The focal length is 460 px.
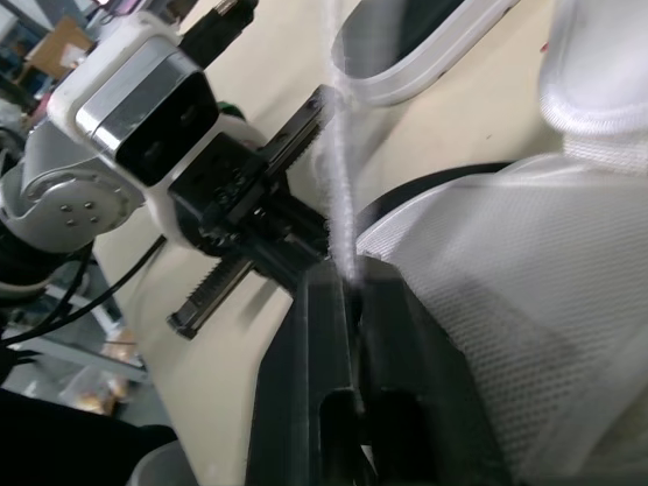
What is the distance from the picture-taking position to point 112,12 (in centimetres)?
143.0

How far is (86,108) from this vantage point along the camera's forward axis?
0.14 m

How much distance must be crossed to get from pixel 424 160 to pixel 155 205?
120 millimetres

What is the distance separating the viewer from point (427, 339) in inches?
2.75

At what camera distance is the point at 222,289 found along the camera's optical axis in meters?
0.20

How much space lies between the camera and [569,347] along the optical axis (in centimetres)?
7.2

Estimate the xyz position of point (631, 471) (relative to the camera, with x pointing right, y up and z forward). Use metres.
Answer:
(0.045, -0.033, 0.067)

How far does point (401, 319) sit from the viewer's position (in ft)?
0.24

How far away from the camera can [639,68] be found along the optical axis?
10.6 centimetres

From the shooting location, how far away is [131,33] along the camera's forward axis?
0.455 ft

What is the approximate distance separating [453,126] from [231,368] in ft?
0.51

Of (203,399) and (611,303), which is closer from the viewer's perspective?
(611,303)

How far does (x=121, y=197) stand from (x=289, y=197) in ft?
0.36

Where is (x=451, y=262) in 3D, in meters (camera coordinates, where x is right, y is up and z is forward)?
(0.028, -0.004, 0.100)

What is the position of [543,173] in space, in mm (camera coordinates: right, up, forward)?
(58, 18, 120)

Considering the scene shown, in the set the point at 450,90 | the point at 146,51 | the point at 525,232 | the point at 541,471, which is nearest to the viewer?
the point at 541,471

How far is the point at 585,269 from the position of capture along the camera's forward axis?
0.08m

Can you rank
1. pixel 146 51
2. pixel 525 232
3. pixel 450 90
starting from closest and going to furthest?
pixel 525 232 → pixel 146 51 → pixel 450 90

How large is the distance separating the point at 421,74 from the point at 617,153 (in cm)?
13.7

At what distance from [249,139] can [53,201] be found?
0.366 ft

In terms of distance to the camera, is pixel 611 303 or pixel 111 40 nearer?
pixel 611 303

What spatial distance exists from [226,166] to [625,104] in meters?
0.13

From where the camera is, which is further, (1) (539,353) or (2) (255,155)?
(2) (255,155)
